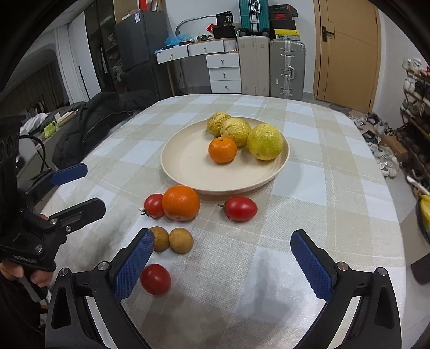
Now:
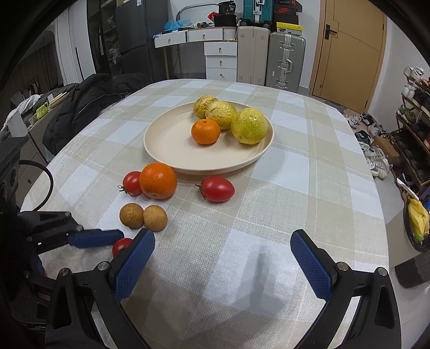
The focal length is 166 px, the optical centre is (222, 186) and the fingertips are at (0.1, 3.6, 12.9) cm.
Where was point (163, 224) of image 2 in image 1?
[190, 246]
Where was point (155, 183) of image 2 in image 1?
[179, 206]
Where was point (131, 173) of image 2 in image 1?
[152, 195]
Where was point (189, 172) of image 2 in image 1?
[211, 192]
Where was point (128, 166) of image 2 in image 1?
[146, 187]
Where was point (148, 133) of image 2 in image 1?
[164, 154]
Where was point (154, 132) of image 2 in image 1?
[170, 152]
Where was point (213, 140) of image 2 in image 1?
[231, 158]
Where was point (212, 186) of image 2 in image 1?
[236, 205]
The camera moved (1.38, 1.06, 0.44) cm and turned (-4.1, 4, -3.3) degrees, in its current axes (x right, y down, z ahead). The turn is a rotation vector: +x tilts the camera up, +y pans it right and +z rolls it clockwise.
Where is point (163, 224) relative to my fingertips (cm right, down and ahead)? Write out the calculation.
Same point in image 1: (190, 246)
Lens distortion: too large to triangulate
Depth by eye ≈ 17.5 cm
Right of the camera ≈ -6.6 cm
Down from the camera ≈ 4.3 cm
From the fingertips = (right, down, depth) - fingertips = (-6.6, 4.3, 17.5) - (0.1, 3.6, 12.9) = (-6.7, 0.7, 4.6) cm
Between the fingers? no
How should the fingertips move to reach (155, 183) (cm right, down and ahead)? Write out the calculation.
Same point in image 1: (179, 206)
Lens distortion: too large to triangulate
Depth by eye ≈ 18.3 cm
Right of the camera ≈ -7.9 cm
Down from the camera ≈ -0.3 cm
From the fingertips = (right, down, depth) - fingertips = (-7.9, -0.3, 18.3) - (0.1, 3.6, 12.9) = (-8.0, -3.9, 5.4) cm
Between the fingers? no
